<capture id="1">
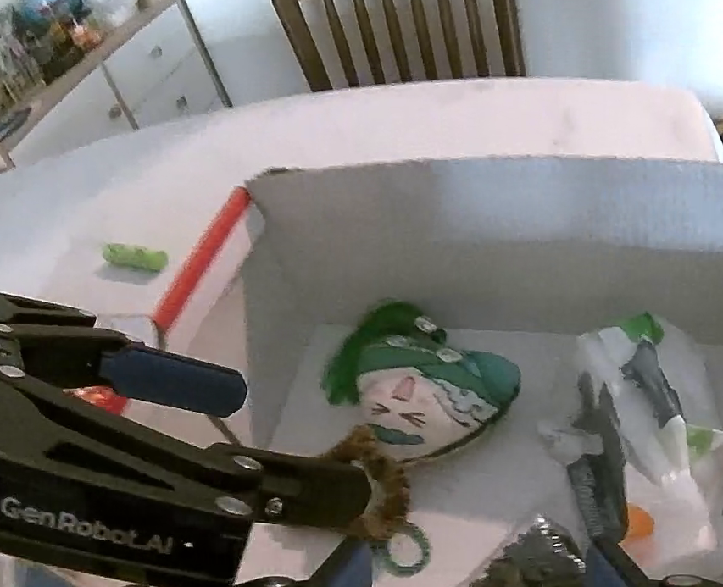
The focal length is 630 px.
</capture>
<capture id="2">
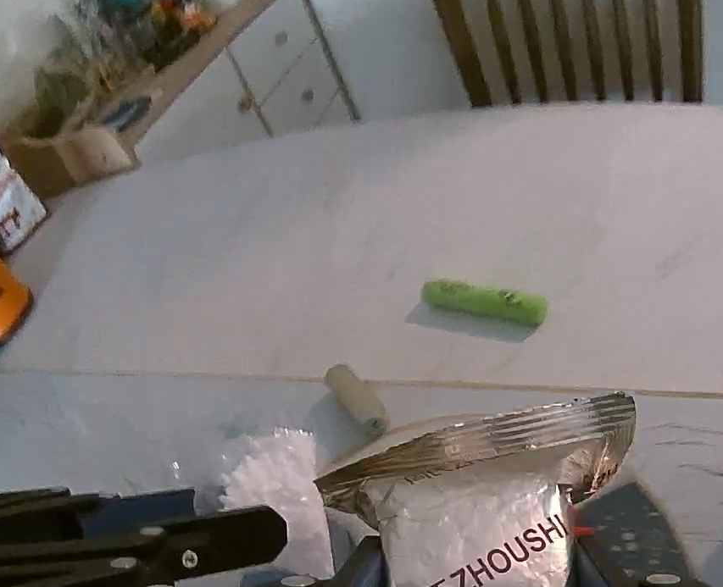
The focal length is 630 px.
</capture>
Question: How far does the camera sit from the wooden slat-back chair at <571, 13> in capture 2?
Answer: The depth is 0.996 m.

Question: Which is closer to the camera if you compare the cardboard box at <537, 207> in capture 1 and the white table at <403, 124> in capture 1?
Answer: That would be the cardboard box.

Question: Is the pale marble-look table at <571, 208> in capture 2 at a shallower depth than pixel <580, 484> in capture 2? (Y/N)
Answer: N

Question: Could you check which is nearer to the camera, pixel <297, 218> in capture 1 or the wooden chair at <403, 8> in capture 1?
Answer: I'd say pixel <297, 218> in capture 1.

